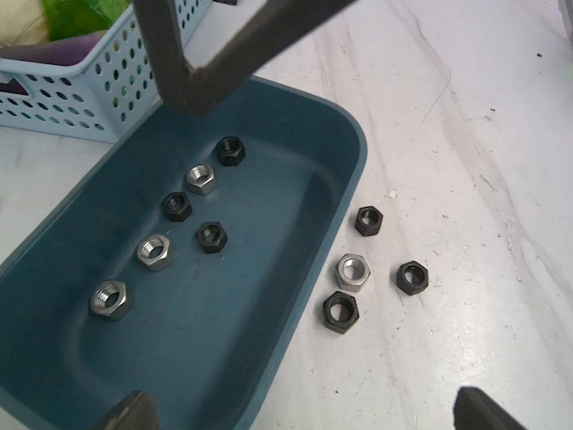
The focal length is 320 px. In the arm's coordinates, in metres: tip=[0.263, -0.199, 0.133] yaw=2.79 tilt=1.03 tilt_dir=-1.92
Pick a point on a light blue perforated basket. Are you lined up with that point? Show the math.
Light blue perforated basket: at (50, 104)
Spot straight below the gripper: (292, 415)
Offset right in the picture ≈ -0.202 m
Offset up in the picture ≈ 0.211 m
Picture right, in the arm's axes = (cos(yaw), sin(yaw)) = (cos(2.79), sin(2.79)) = (-0.939, 0.344)
Picture up, in the arm's axes = (-sin(yaw), cos(yaw)) = (-0.344, -0.939)
Move = offset right · picture right + offset up · picture up = -0.202 · (-0.939, 0.344) + 0.211 · (-0.344, -0.939) = (0.117, -0.268) m
Goal = tip + move = (0.263, -0.199) + (0.117, -0.268) = (0.380, -0.467) m
Distance to move = √(0.117² + (-0.268)²) = 0.292 m
Lined up (within 0.02 m)? 0.292 ≥ 0.02, so no
